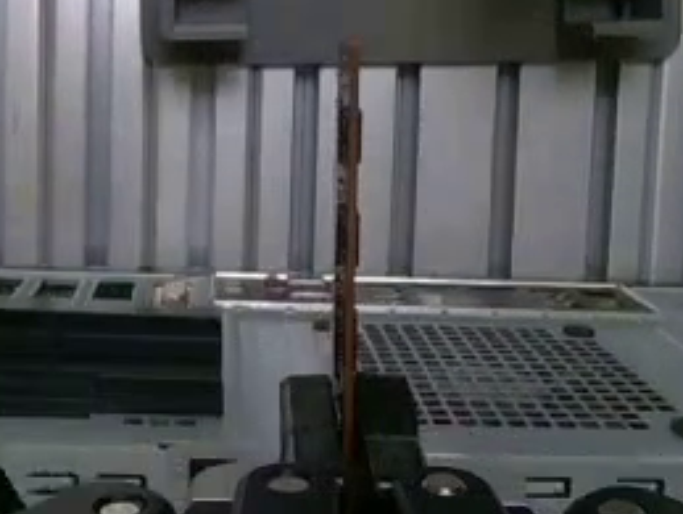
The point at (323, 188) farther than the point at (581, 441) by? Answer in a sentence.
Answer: Along the optical axis, the point at (323, 188) is offset behind the point at (581, 441) by 13.9 cm.
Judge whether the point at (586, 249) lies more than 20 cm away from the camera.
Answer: yes
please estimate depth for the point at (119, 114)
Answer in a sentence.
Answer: Looking through the camera, the point at (119, 114) is about 38.8 cm away.
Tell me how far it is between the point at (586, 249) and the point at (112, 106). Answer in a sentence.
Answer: The point at (586, 249) and the point at (112, 106) sit about 19.4 cm from each other.
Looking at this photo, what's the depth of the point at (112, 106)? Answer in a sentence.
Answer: Looking through the camera, the point at (112, 106) is about 38.7 cm away.
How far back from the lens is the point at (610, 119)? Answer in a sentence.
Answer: The distance from the camera to the point at (610, 119) is 41.4 cm.
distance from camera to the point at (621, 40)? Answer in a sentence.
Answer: The z-distance from the camera to the point at (621, 40) is 40.1 cm.
